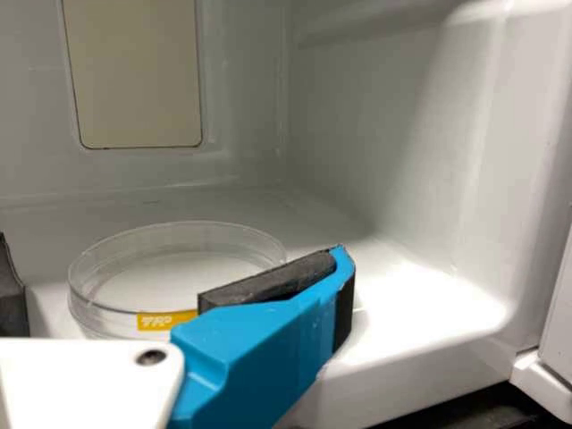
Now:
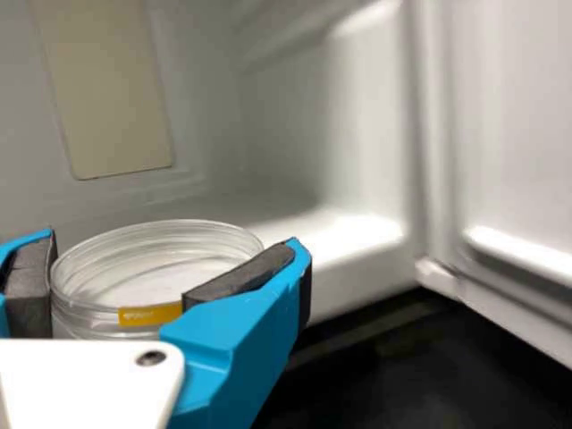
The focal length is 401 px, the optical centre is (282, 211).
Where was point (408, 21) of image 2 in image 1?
out of view
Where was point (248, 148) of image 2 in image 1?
[290, 140]
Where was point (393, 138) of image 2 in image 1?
[525, 185]
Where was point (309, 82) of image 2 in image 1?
[395, 77]
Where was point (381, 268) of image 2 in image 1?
[466, 360]
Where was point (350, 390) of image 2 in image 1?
out of view
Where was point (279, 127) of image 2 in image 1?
[336, 124]
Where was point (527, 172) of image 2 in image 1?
out of view
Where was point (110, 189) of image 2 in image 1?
[122, 164]
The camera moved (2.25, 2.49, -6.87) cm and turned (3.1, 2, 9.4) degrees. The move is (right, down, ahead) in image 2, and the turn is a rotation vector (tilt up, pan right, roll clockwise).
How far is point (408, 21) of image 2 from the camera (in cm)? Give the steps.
In image 1: out of view, so can't triangulate
Estimated depth ≈ 20.4 cm
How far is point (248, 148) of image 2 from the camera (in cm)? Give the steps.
In image 1: (290, 140)
Lens distortion: small
With the camera's turn undone = (290, 140) rotated by (-3.1, -2, -9.4) degrees = (266, 163)
Disparity in x = 266 − 248 = 18 px
Pixels from centre = 266 − 282 = -16 px
Depth = (focal length × move right − pixels from centre × move ahead) / disparity = (401 × 2.25 − (-16) × (-6.87)) / 18 = (902.25 − 109.92) / 18 = 792.33 / 18 = 44.0 cm
